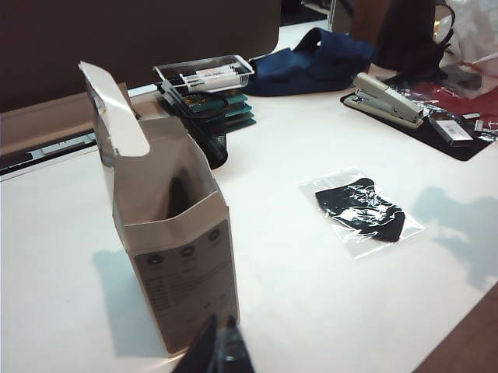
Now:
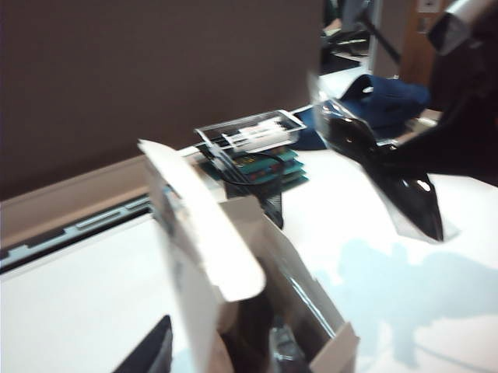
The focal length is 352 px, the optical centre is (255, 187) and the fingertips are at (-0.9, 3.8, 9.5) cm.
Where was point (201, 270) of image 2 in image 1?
[108, 143]
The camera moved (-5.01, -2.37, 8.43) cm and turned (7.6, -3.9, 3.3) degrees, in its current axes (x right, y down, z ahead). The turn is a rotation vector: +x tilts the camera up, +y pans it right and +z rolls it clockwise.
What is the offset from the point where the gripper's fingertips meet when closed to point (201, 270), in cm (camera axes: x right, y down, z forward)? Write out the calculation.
Same point in image 1: (108, 143)
Lens distortion: small
With the camera's turn undone = (108, 143) rotated by (-7.6, 3.9, -3.3) degrees = (135, 198)
Disparity in y = 198 − 270 = -72 px
Pixels from centre = 198 − 187 = 11 px
Depth = (focal length × move down − pixels from centre × move ahead) ÷ disparity = (352 × (-2.37) − 11 × 8.43) ÷ (-72) = (-834.24 − 92.73) ÷ (-72) = -926.97 ÷ (-72) = 12.9 cm
Right of the camera = (x − centre x) × depth ÷ focal length = (201 − 255) × 12.9 ÷ 352 = -2.0 cm
Down from the camera = (y − centre y) × depth ÷ focal length = (270 − 187) × 12.9 ÷ 352 = 3.0 cm
From the fingertips = (right, down, depth) − fingertips = (-2.0, 3.0, 12.9) − (-0.9, 3.8, 9.5) = (-1.1, -0.8, 3.4) cm
Would closing now pinch that exact spot? no
